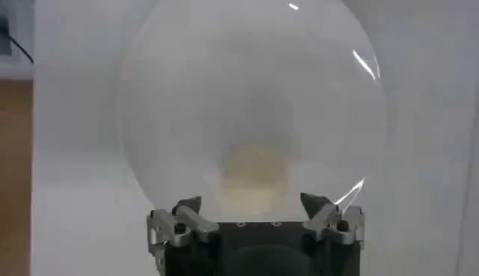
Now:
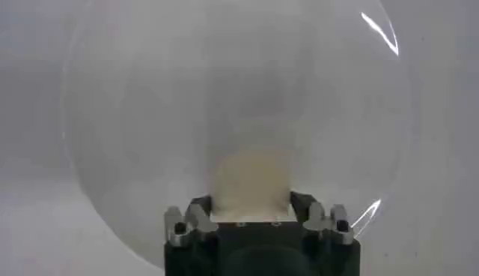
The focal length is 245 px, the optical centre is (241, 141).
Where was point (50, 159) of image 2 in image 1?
[99, 137]
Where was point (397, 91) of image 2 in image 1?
[375, 107]
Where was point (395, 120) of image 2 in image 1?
[373, 130]
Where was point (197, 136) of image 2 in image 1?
[215, 129]
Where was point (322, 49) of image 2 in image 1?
[319, 69]
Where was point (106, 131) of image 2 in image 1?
[147, 119]
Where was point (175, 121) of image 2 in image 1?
[200, 115]
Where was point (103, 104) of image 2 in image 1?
[147, 98]
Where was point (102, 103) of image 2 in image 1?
[146, 97]
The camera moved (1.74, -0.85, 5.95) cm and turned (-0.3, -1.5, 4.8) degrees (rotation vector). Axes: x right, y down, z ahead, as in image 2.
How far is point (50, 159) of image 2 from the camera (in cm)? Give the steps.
Same point in image 1: (99, 137)
Lens distortion: small
Corrected for the turn = (99, 137) rotated by (0.3, 1.5, -4.8) degrees = (108, 147)
Disparity in x = 108 - 50 = 58 px
Pixels from centre = 108 - 241 = -133 px
Depth = (focal length · move right - pixels from centre · move ahead) / disparity = (245 · 1.74 - (-133) · 5.95) / 58 = (426.3 - (-791.35)) / 58 = 1217.65 / 58 = 21.0 cm
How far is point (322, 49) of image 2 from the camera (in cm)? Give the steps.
Same point in image 1: (319, 69)
Lens distortion: small
Corrected for the turn = (319, 69) rotated by (0.3, 1.5, -4.8) degrees = (320, 60)
Disparity in y = 60 - 49 = 11 px
Pixels from centre = 60 - 141 = -81 px
Depth = (focal length · move down - pixels from centre · move ahead) / disparity = (245 · (-0.85) - (-81) · 5.95) / 11 = (-208.25 - (-481.95)) / 11 = 273.7 / 11 = 24.9 cm
